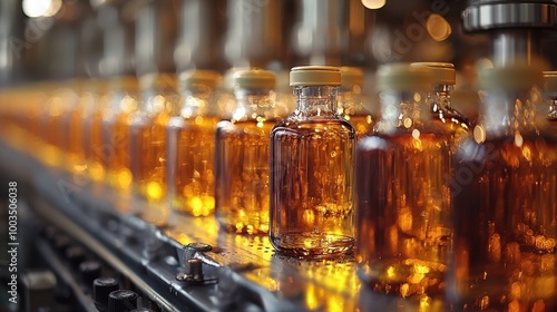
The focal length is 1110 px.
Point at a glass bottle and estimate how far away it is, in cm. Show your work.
Location: (404, 188)
Endpoints: (402, 295), (404, 64)
Size in pixels = √((404 − 402)² + (295 − 64)²) = 231 px
True size ≈ 12.4 cm
Depth = focal length × true size / size in pixels = 1110 × 12.4 / 231 = 59.6 cm
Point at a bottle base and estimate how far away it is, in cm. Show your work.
Location: (404, 278)
Endpoints: (358, 275), (443, 280)
Size in pixels = √((443 − 358)² + (280 − 275)²) = 85 px
True size ≈ 4.5 cm
Depth = focal length × true size / size in pixels = 1110 × 4.5 / 85 = 58.8 cm
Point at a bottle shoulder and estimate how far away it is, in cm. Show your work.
Location: (314, 123)
Endpoints: (276, 123), (353, 127)
Size in pixels = √((353 − 276)² + (127 − 123)²) = 77 px
True size ≈ 4.6 cm
Depth = focal length × true size / size in pixels = 1110 × 4.6 / 77 = 66.3 cm
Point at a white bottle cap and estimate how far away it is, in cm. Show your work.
Location: (403, 78)
Endpoints: (377, 77), (431, 79)
Size in pixels = √((431 − 377)² + (79 − 77)²) = 54 px
True size ≈ 2.9 cm
Depth = focal length × true size / size in pixels = 1110 × 2.9 / 54 = 59.6 cm
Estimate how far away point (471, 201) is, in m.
0.558
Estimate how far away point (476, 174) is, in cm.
55.5
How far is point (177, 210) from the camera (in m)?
0.833
